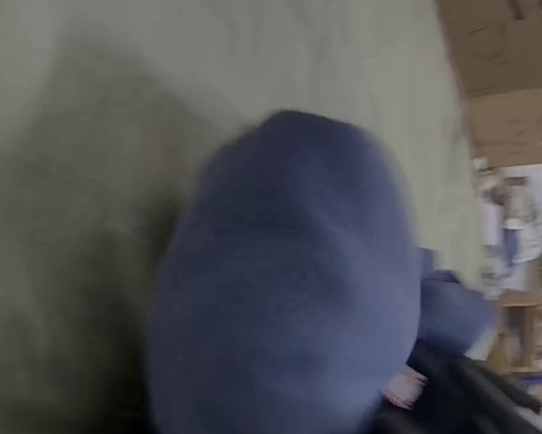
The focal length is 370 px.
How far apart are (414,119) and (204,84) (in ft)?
0.887

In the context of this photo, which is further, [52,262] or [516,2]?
[516,2]

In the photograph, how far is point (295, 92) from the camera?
0.154 m

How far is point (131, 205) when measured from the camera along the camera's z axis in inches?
3.41

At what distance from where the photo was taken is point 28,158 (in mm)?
65

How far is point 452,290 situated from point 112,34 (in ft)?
0.556

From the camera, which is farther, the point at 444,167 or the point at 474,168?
the point at 474,168

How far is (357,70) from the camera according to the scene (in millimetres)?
218

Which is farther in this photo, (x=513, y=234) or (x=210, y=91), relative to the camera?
(x=513, y=234)

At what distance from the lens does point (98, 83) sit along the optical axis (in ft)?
0.263

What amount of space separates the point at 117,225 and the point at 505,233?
1.300 m

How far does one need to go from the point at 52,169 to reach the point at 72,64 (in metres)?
0.026

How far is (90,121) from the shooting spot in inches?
3.07

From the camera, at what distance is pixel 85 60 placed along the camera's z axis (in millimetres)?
77

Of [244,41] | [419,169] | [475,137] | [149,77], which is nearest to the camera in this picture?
[149,77]

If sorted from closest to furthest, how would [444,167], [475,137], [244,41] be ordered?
[244,41], [444,167], [475,137]

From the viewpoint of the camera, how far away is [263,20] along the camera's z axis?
14.0 centimetres

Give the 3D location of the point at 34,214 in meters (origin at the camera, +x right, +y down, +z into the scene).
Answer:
(-0.049, -0.001, 0.067)

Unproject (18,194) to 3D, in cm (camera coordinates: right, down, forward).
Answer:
(-5.1, -0.5, 6.4)

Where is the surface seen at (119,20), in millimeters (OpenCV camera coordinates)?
(-40, -53, 86)

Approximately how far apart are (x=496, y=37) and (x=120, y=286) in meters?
1.001

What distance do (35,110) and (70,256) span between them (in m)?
0.033

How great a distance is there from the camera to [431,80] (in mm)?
461
